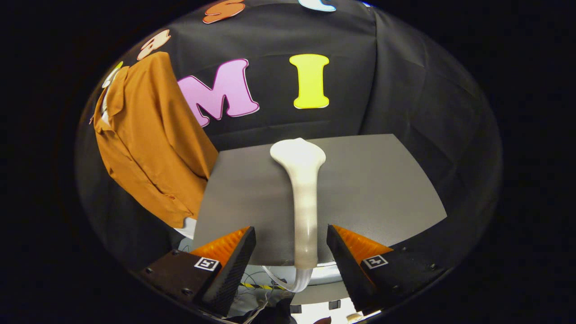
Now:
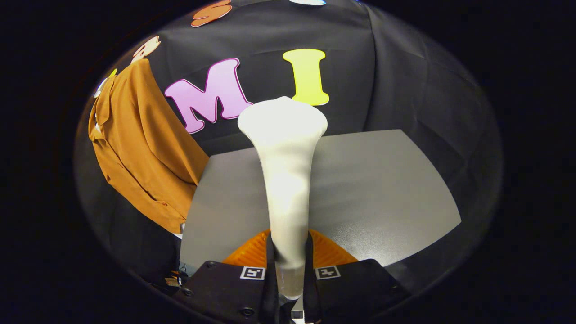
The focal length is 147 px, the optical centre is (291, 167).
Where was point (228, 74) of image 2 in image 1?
[237, 74]
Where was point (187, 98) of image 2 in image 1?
[194, 95]
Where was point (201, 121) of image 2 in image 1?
[206, 118]
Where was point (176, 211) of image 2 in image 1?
[183, 204]
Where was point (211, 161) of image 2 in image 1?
[220, 157]
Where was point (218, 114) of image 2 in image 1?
[223, 112]
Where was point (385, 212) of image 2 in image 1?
[377, 203]
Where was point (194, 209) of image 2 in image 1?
[207, 201]
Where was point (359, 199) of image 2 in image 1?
[356, 191]
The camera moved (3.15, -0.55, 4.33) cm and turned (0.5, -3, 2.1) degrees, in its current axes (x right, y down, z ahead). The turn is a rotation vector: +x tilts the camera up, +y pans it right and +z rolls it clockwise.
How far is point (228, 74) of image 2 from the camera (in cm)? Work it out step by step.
Match in image 1: (237, 74)
Lens distortion: too large to triangulate
Estimated depth ≈ 41.4 cm
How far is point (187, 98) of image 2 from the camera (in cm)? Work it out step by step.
Match in image 1: (194, 95)
Lens distortion: too large to triangulate
Estimated depth ≈ 43.2 cm
